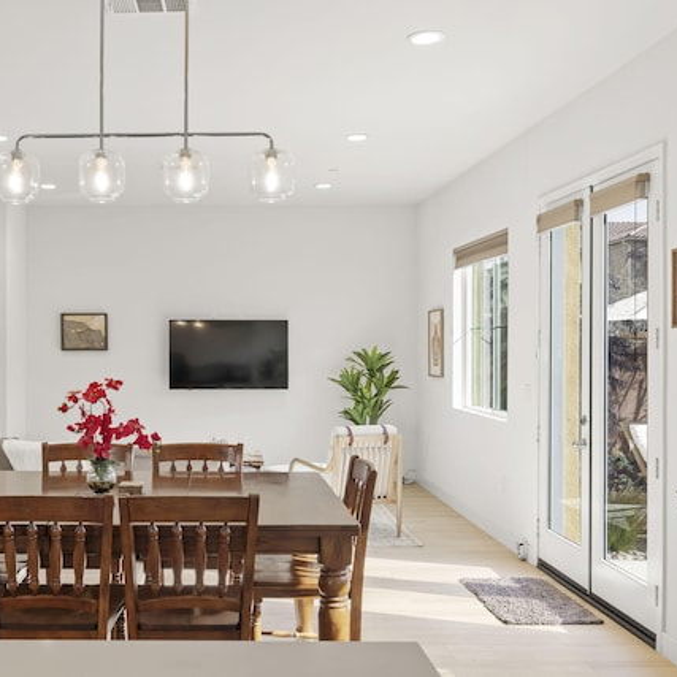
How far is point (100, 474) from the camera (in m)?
3.314
